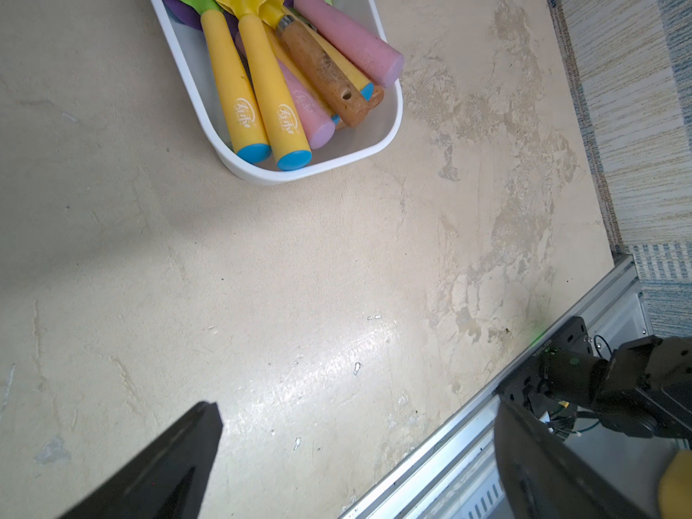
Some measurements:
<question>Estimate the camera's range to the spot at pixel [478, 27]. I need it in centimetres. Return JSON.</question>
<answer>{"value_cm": 38.2}</answer>
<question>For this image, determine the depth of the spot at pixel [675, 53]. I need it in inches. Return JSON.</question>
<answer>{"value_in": 15.5}</answer>
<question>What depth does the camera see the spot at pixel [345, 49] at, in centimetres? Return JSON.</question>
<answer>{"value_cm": 22.2}</answer>
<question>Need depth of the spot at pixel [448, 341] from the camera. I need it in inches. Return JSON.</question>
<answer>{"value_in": 13.3}</answer>
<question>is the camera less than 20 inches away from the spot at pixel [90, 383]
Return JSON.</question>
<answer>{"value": true}</answer>
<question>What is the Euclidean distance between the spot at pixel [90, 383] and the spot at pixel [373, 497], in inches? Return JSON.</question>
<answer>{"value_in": 10.3}</answer>
